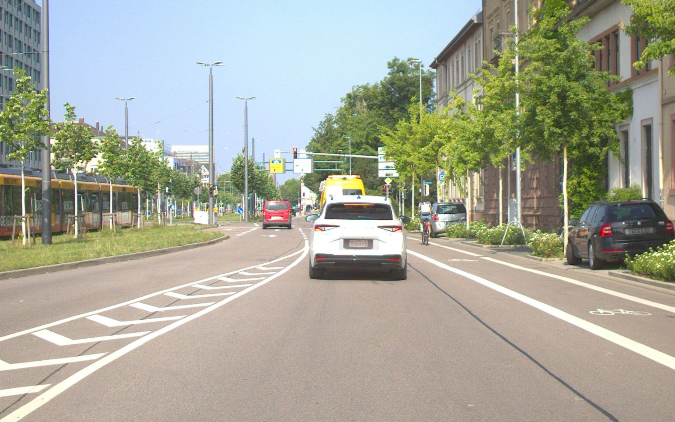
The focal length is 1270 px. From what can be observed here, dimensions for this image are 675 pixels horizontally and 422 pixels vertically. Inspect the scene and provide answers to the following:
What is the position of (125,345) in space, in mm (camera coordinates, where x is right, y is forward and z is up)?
(-2322, 13888, -1467)

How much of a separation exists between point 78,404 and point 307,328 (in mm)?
6433

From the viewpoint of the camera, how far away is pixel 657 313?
18.8m

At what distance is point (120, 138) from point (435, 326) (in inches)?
1907

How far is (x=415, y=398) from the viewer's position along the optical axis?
33.6 ft

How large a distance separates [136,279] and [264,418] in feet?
58.3

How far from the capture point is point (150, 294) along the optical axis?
21.7m

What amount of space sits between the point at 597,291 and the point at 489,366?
12306 millimetres

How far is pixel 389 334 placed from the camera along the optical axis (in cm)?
1536

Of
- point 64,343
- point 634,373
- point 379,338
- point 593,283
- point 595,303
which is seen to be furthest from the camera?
point 593,283

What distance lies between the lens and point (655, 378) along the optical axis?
1147cm

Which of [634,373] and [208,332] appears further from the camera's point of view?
[208,332]

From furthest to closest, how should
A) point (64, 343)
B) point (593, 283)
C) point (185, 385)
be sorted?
point (593, 283), point (64, 343), point (185, 385)

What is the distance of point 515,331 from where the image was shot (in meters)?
15.8

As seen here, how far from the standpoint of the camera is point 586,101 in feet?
108

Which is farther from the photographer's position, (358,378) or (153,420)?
(358,378)

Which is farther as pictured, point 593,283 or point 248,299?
point 593,283

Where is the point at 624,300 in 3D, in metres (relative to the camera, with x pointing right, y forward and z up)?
(4.90, 21.64, -1.52)

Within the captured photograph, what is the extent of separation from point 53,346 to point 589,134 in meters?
22.7

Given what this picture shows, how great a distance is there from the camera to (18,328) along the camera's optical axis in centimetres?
1549

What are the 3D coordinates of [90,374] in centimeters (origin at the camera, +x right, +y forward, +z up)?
(-222, 1138, -146)

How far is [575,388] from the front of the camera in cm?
1094

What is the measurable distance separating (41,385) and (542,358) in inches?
203
